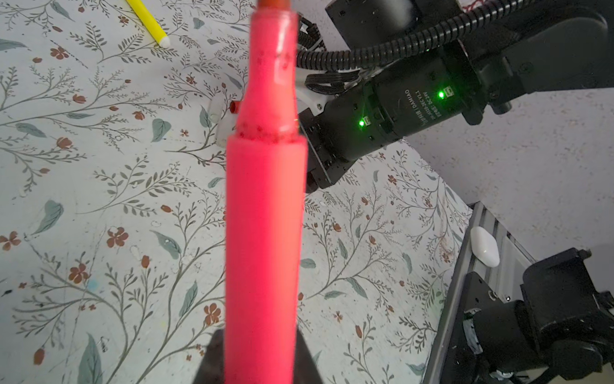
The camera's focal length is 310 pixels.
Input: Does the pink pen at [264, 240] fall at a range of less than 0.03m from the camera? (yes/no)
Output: no
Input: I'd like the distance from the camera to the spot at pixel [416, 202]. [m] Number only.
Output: 0.536
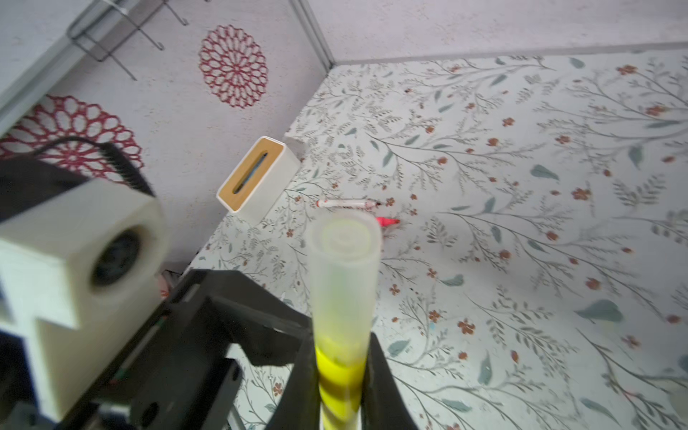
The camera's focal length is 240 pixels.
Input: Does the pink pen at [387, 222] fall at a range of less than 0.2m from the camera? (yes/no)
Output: no
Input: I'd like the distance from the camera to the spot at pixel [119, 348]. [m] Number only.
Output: 0.106
